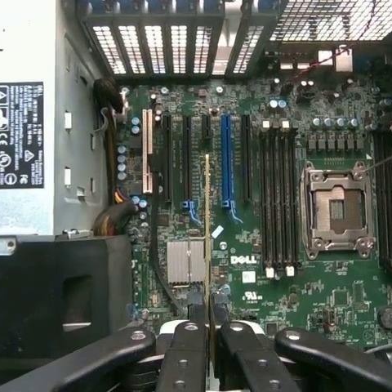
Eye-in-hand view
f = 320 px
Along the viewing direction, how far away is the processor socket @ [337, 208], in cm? Approximately 34.0 cm
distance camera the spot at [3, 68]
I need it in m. Approximately 0.192 m
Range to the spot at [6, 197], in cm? Approximately 18.6 cm
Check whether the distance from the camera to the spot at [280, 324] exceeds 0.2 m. Yes
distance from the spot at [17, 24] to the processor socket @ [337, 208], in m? Approximately 0.319 m
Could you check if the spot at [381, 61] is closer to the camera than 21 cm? No
